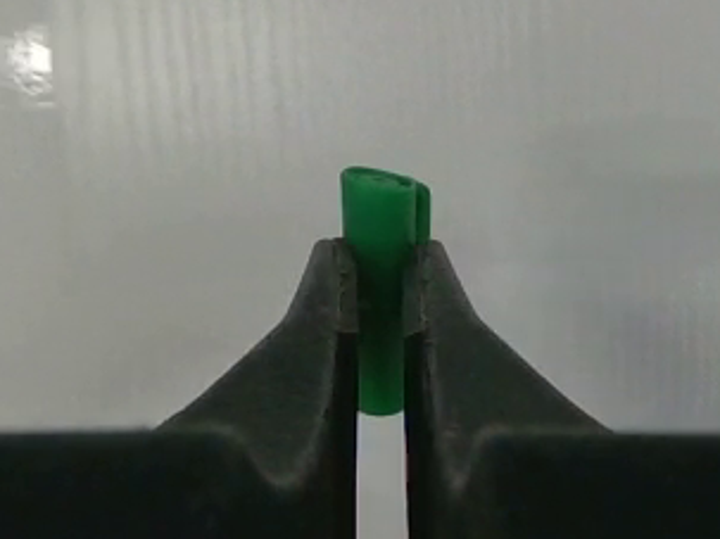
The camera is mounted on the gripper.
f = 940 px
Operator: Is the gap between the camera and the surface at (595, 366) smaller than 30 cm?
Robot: yes
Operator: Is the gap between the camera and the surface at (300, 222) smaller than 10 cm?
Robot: no
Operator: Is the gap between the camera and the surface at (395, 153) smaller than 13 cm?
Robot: no
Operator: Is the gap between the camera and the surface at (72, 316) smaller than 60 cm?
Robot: yes
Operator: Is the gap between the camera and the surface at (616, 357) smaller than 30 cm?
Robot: yes
